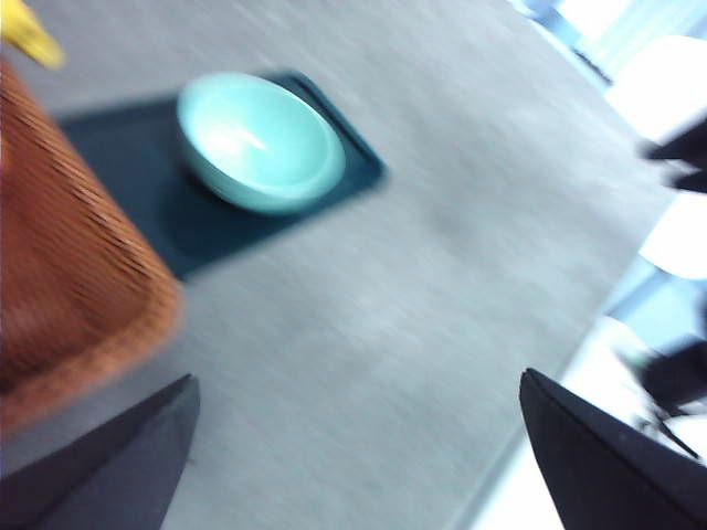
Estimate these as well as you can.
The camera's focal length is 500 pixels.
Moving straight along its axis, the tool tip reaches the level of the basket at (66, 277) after 0.18 m.
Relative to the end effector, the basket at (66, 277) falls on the left.
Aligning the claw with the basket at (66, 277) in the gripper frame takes 0.18 m left and 0.04 m down.
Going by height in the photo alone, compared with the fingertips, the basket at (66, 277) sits higher.
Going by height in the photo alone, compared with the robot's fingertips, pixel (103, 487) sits lower.
